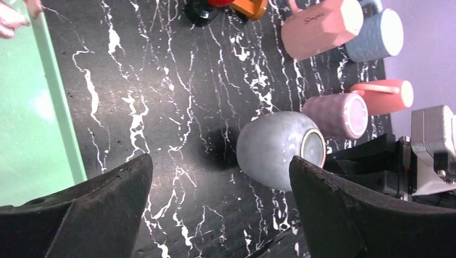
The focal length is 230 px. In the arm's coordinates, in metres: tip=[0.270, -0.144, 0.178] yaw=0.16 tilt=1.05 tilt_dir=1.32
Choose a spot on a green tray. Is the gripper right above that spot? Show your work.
Green tray: pixel (42, 166)
Spot straight below the gripper: (144, 150)
Offset right in the picture ≈ -0.101 m
Offset up in the picture ≈ -0.014 m
Picture right, in the arm's axes = (cos(yaw), sin(yaw)) = (cos(0.16), sin(0.16)) = (0.987, 0.159)
Picture up, in the arm's axes = (-sin(yaw), cos(yaw)) = (-0.159, 0.987)
Move = offset right × picture right + offset up × picture up = -0.101 × (0.987, 0.159) + (-0.014) × (-0.159, 0.987) = (-0.097, -0.030) m
Goal = tip + move = (0.270, -0.144) + (-0.097, -0.030) = (0.173, -0.174) m
Distance to move = √((-0.097)² + (-0.030)²) = 0.102 m
Lined up (within 0.02 m)? 0.102 ≥ 0.02, so no
